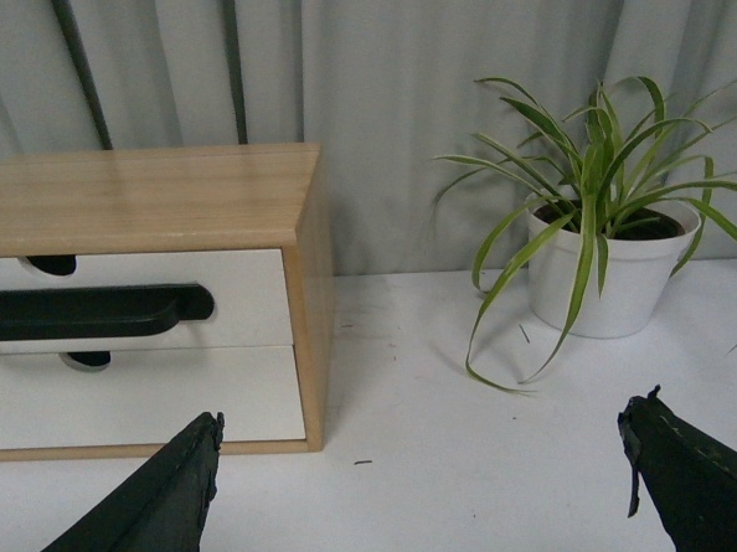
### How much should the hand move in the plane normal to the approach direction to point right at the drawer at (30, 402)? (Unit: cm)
Left: 28cm and down: 20cm.

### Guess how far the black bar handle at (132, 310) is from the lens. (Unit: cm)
About 33cm.

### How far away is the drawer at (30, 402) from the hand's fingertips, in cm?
About 41cm.

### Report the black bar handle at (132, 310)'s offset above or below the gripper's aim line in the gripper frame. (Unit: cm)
Down: 10cm.

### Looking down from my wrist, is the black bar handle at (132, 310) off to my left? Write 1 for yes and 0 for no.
1

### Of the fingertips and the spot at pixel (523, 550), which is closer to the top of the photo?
The fingertips.

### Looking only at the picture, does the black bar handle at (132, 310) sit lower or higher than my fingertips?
Higher.

